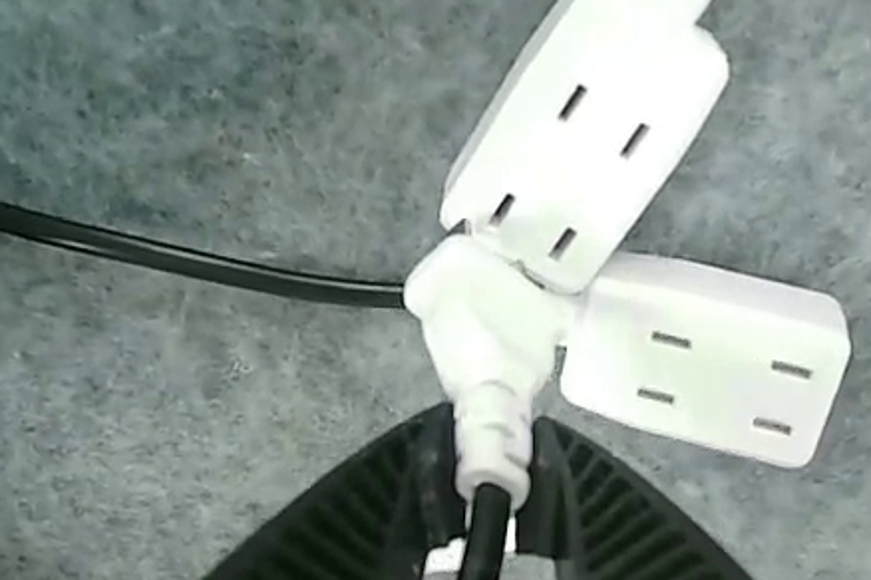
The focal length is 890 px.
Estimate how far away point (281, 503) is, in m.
0.210
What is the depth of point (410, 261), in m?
0.179
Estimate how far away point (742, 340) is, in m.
0.159
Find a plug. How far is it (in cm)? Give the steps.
Location: (605, 98)
Endpoints: (516, 64), (680, 162)
Size in pixels = sqrt((680 - 516)^2 + (162 - 64)^2) = 191 px
True size ≈ 3.1 cm
Distance = focal length * true size / size in pixels = 890 * 3.1 / 191 = 14.4 cm
